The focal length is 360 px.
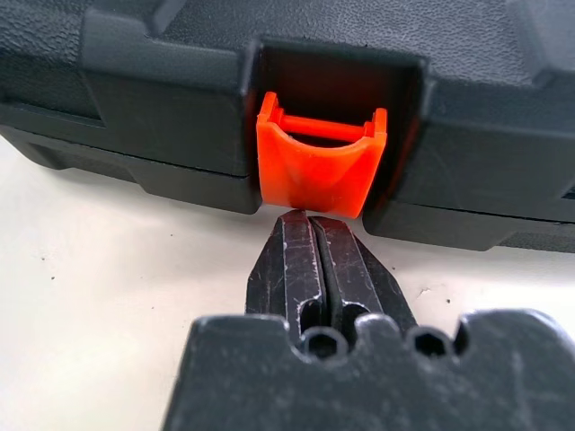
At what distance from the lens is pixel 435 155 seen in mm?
68

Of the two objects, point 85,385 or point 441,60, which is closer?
point 441,60

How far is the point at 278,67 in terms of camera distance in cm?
6.8

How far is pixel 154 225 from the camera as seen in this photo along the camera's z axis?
11.9cm

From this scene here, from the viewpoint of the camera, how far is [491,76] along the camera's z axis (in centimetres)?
6.1

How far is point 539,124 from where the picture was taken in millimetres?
60

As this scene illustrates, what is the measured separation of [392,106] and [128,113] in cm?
5.5

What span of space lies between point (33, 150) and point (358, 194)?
9.7cm

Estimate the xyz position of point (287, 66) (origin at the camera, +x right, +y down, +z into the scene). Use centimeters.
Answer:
(0.1, -2.8, 6.8)

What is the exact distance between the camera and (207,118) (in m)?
0.07

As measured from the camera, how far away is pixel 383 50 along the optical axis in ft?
0.21

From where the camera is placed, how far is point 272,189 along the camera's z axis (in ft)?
0.28

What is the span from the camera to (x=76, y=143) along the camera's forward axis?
3.57 inches

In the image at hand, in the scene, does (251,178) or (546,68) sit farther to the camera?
(251,178)

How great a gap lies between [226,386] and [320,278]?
0.03 meters

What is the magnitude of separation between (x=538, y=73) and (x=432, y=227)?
4.4cm

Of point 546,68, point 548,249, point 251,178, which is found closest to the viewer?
point 546,68

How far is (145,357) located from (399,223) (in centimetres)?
7.9

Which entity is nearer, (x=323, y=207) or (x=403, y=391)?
(x=403, y=391)

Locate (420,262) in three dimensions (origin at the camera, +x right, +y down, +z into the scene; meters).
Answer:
(0.043, 0.016, 0.112)

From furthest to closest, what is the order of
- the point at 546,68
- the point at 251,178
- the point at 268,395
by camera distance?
the point at 251,178 → the point at 546,68 → the point at 268,395

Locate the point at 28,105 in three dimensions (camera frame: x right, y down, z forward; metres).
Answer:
(-0.061, -0.025, 0.083)
